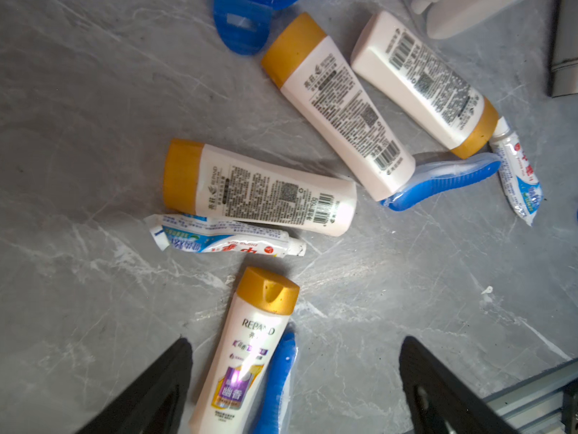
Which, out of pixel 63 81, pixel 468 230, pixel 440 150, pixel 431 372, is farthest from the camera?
pixel 468 230

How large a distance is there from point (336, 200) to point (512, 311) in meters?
0.246

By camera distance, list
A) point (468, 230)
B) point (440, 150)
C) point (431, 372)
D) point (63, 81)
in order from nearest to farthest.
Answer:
point (431, 372) → point (63, 81) → point (440, 150) → point (468, 230)

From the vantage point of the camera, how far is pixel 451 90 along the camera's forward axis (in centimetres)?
16.0

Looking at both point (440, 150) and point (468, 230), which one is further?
point (468, 230)

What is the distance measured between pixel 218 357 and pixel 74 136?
158mm

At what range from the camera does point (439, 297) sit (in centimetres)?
22.4

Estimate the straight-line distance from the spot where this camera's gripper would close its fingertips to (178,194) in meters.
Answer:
0.103

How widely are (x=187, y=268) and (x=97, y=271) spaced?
0.178 ft

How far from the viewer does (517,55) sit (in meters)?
0.195

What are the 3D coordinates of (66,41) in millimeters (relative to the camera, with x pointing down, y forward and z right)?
(-92, 138, -124)

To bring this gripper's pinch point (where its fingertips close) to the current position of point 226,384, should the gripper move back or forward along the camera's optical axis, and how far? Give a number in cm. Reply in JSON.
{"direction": "forward", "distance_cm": 7.1}

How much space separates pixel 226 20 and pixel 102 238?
0.148 meters

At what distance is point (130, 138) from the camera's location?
0.500 feet

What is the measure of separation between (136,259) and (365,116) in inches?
6.81

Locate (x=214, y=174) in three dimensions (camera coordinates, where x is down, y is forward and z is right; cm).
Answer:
(-2.3, 14.3, -4.3)

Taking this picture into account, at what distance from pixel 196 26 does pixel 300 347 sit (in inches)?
8.95

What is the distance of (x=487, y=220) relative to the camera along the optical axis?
0.719ft

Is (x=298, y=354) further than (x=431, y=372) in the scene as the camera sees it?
Yes

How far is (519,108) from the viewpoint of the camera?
20.5 centimetres

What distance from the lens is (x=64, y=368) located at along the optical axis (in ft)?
0.556

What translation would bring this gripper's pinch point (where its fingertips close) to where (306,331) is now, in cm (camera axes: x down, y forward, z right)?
(4.0, 10.6, 1.2)

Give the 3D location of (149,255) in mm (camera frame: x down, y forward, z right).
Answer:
(24, 167, -93)

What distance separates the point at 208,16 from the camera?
148 millimetres

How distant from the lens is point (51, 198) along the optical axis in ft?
0.494

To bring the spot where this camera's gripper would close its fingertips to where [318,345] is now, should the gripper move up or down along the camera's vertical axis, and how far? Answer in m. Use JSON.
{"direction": "down", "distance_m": 0.053}

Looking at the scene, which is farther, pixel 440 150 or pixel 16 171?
pixel 440 150
